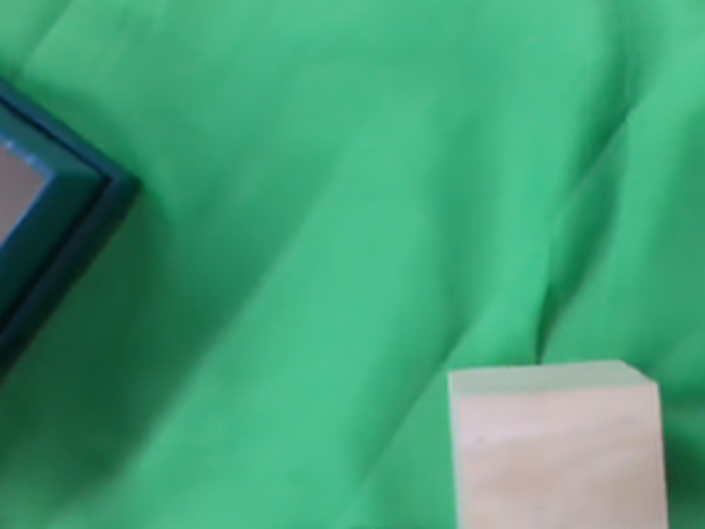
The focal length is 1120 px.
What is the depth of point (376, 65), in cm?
38.7
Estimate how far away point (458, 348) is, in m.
0.388
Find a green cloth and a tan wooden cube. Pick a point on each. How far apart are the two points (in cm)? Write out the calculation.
Green cloth: pixel (671, 88), depth ≈ 38.4 cm
Tan wooden cube: pixel (554, 423), depth ≈ 32.9 cm
Gap in the image plane ≈ 11.6 cm
Depth gap = 38.4 − 32.9 = 5.5 cm
Total distance = √(gap in the image plane² + depth gap²) = √(11.6² + 5.5²) = 12.8 cm
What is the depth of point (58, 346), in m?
0.391
